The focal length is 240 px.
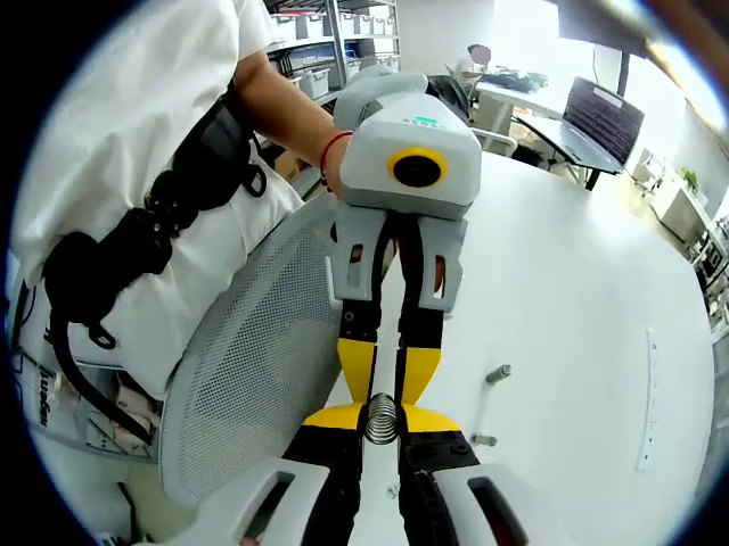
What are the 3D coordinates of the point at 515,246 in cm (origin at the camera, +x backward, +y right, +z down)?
(-37.9, 25.3, -8.0)

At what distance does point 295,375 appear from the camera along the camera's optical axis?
0.293 metres

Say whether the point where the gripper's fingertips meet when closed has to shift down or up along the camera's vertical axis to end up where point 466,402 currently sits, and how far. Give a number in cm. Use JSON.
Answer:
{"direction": "down", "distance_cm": 7.8}

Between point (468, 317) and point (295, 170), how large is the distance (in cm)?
166.7

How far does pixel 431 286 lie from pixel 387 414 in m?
0.074

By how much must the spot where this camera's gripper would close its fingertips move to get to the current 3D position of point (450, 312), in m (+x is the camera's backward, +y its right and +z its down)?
(-0.010, 0.040, -0.049)

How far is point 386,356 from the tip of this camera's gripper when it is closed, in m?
0.184

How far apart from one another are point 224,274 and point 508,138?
1426 mm

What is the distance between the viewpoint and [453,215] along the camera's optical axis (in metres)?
0.136

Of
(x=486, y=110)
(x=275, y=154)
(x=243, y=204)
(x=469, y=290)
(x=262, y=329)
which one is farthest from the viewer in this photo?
(x=486, y=110)

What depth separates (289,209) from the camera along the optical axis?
27.2cm

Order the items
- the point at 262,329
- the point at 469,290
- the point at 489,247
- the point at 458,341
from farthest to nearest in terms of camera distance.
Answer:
1. the point at 489,247
2. the point at 469,290
3. the point at 458,341
4. the point at 262,329

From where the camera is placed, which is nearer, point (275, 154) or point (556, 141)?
point (556, 141)

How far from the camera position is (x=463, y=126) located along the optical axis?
0.087m

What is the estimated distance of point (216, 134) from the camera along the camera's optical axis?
13.8 cm

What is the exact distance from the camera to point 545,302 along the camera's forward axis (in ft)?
1.044

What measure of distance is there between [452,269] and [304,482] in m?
0.129

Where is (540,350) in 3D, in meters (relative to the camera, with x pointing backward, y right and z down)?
(-0.282, 0.238, 0.087)

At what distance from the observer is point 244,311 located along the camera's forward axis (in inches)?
9.58

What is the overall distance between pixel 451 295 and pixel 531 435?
260 mm

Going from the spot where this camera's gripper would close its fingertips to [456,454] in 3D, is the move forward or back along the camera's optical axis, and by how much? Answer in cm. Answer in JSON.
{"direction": "back", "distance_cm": 6.1}

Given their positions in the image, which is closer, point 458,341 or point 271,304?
point 271,304

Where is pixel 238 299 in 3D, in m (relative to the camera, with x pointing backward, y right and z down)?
(-0.236, -0.150, 0.010)

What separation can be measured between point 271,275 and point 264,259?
0.83 inches

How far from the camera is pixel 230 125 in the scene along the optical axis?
0.501 feet

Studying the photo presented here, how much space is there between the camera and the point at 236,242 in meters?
0.193

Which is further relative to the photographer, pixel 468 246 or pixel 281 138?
pixel 468 246
